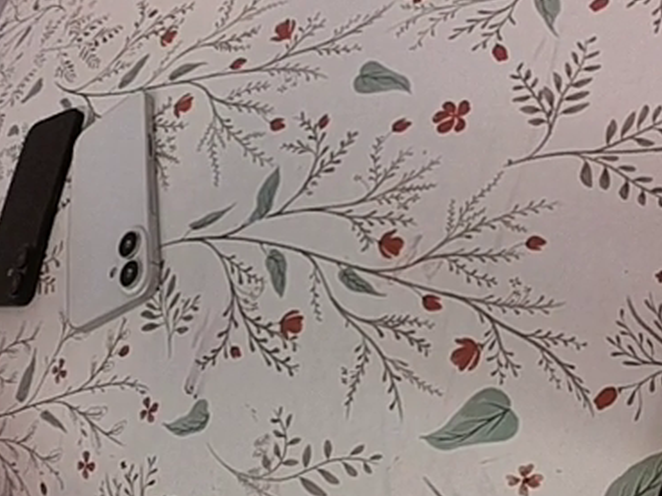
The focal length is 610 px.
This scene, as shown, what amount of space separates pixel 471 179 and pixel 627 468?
0.122 m

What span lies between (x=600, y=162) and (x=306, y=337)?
5.28 inches

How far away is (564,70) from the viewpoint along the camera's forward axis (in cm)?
23.0

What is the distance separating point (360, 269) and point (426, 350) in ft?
0.149

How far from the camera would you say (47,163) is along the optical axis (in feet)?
1.305

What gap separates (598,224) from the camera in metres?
0.202

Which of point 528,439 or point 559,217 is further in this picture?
point 559,217

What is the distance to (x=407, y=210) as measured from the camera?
0.245 metres

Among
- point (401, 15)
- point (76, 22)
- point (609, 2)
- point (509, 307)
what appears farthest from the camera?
point (76, 22)

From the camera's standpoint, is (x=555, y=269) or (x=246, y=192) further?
(x=246, y=192)

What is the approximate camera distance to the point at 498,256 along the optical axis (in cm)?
21.7

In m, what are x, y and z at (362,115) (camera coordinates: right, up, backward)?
(0.014, 0.060, -0.274)

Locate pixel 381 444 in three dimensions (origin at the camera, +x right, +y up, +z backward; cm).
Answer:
(1.9, -7.2, -21.4)

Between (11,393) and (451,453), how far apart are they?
28.4cm

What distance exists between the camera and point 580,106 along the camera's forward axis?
0.221 m

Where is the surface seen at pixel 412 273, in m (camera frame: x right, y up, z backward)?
(0.031, -0.010, -0.234)

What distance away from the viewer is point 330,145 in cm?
27.7

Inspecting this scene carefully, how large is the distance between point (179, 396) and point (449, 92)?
0.182 metres

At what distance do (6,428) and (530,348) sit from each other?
315 mm

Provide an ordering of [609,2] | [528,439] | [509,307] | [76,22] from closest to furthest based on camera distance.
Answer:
[528,439]
[509,307]
[609,2]
[76,22]

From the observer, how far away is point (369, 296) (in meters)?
0.239

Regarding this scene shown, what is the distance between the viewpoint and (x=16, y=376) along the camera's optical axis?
0.346 meters

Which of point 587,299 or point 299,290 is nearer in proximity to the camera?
point 587,299
